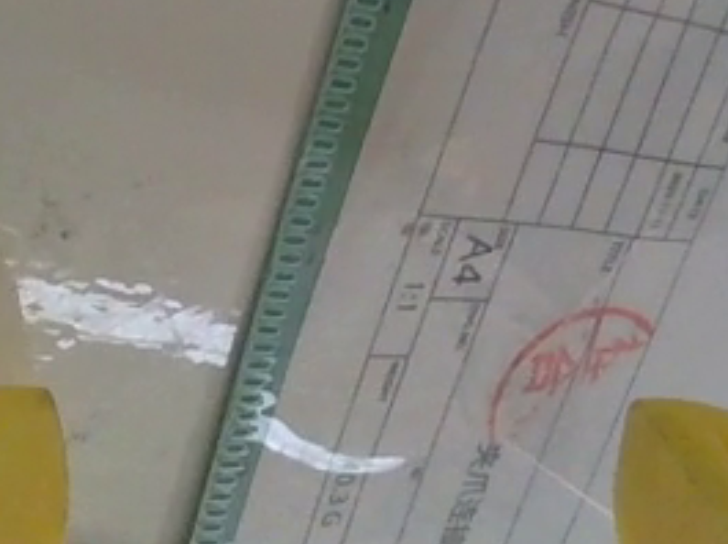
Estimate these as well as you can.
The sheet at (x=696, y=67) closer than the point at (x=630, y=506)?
no
